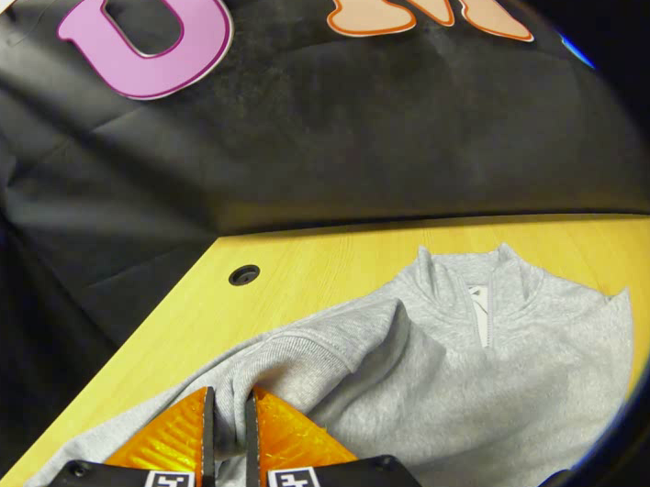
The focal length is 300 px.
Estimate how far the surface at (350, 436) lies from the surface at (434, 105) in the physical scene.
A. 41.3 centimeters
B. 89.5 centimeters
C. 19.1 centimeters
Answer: A.
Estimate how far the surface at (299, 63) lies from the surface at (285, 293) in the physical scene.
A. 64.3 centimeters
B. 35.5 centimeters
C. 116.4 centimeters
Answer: B.
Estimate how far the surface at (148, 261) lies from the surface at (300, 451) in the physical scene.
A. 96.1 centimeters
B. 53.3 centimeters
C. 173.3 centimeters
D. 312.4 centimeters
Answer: B.
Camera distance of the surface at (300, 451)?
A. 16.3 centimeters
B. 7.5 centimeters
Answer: B.
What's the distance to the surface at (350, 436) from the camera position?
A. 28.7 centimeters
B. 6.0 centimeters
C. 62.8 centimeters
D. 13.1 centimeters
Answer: D.
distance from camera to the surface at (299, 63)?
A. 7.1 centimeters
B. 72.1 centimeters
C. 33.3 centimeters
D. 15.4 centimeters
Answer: C.
